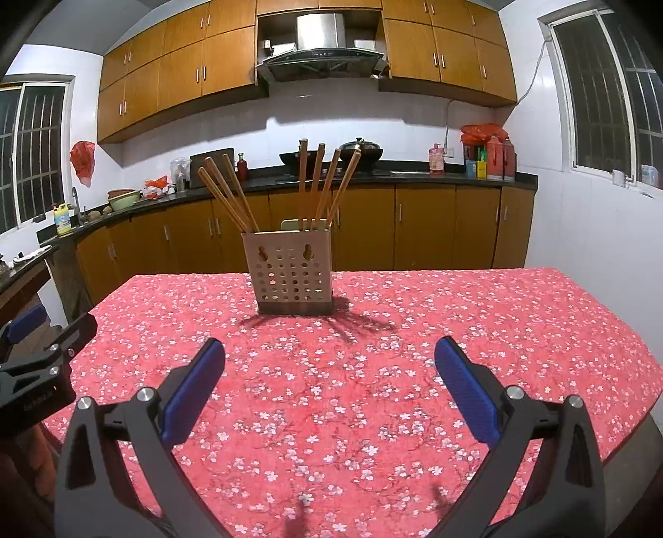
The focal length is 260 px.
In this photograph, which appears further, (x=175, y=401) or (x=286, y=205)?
(x=286, y=205)

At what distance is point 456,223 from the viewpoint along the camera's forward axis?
1521 mm

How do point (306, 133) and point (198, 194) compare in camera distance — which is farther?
point (306, 133)

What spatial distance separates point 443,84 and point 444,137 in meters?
0.526

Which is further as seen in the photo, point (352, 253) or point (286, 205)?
point (352, 253)

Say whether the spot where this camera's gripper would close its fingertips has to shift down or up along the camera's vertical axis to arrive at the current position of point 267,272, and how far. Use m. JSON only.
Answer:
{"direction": "up", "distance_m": 0.033}

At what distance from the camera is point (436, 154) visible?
1767mm

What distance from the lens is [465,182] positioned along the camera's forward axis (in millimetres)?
1413

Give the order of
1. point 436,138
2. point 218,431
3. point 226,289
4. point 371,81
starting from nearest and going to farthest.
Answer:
point 218,431, point 226,289, point 371,81, point 436,138

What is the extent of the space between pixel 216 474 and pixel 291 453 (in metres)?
0.078

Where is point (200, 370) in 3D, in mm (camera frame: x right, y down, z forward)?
(-50, 39, 84)

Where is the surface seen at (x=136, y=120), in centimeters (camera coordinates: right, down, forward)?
(-156.1, -120.1, 132.0)

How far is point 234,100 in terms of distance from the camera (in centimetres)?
157.6

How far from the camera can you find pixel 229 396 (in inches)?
10.03

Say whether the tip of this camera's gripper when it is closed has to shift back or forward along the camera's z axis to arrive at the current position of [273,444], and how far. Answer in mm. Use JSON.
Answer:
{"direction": "forward", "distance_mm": 71}

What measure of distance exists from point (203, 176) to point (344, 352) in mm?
305

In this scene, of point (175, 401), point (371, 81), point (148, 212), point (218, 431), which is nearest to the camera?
point (175, 401)

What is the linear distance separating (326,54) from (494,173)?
1486 mm

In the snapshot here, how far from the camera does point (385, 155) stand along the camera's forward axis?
6.125 feet

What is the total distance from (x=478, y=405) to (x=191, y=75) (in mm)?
2144

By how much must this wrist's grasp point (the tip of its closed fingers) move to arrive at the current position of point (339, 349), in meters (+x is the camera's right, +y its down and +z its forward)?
(0.012, 0.071, 0.204)

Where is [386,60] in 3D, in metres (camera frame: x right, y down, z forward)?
(0.387, -1.442, 1.274)

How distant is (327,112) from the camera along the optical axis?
5.677 feet

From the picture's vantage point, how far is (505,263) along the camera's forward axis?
163.9cm

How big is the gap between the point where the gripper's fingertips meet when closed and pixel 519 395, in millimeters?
93

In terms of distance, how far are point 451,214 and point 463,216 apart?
0.101 meters

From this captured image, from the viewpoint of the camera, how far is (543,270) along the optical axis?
1.685 feet
